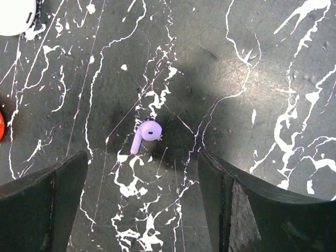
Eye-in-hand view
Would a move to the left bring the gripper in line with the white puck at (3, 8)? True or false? true
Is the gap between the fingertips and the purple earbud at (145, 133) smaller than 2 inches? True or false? true
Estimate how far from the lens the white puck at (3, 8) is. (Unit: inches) The depth is 6.3 inches.
